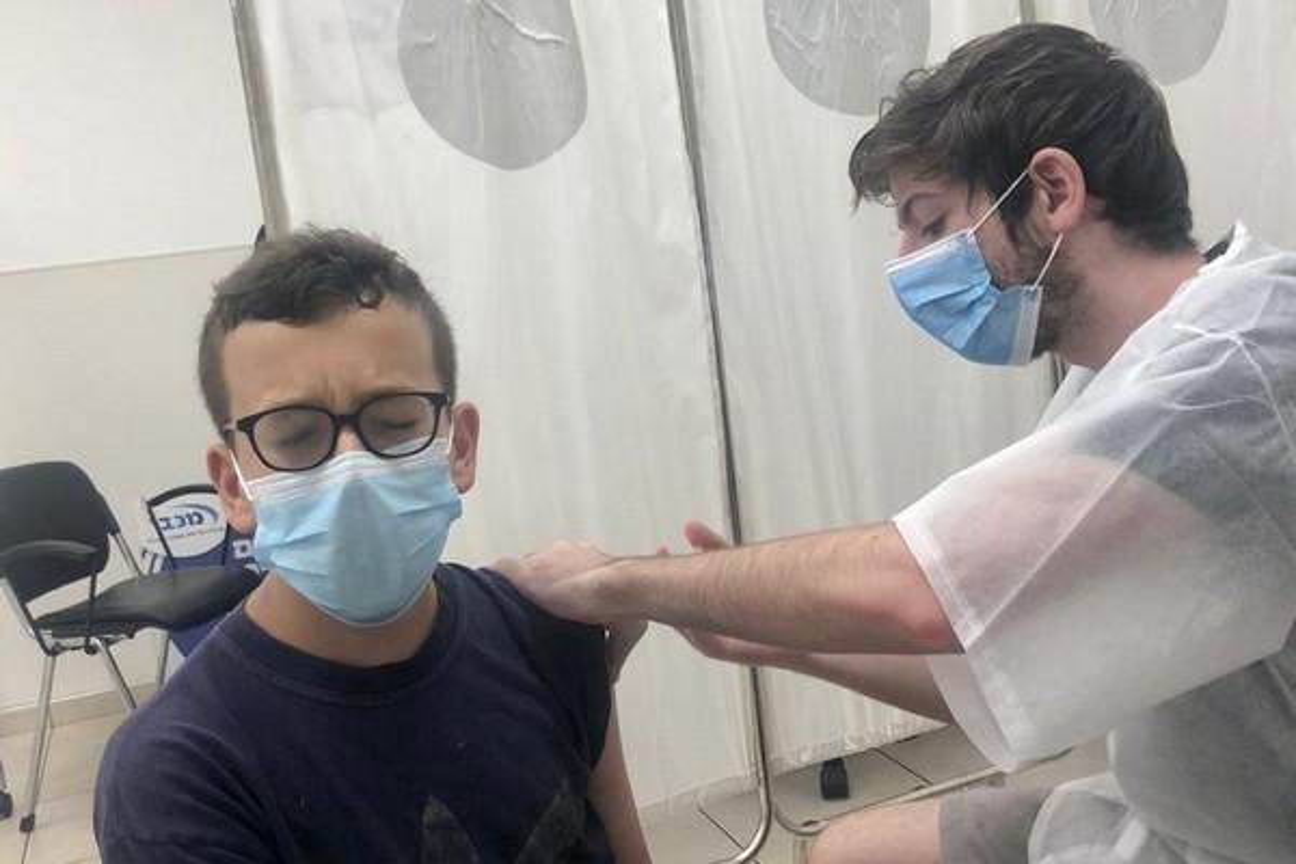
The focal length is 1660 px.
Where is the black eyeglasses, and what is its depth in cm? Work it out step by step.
Pixel: (325, 428)
Edges: (223, 428), (448, 407)
Span in the image = √((448 − 223)² + (428 − 407)²) = 226 px
Actual span ≈ 12.8 cm
Depth = focal length × actual span / span in the image = 1660 × 12.8 / 226 = 94.0 cm
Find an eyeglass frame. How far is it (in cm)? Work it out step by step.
Pixel: (340, 424)
Edges: (221, 430), (452, 405)
Span in the image = √((452 − 221)² + (430 − 405)²) = 232 px
Actual span ≈ 13.7 cm
Depth = focal length × actual span / span in the image = 1660 × 13.7 / 232 = 98.0 cm
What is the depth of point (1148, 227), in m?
1.09
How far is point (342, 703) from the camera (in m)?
0.93
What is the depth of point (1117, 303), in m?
1.08
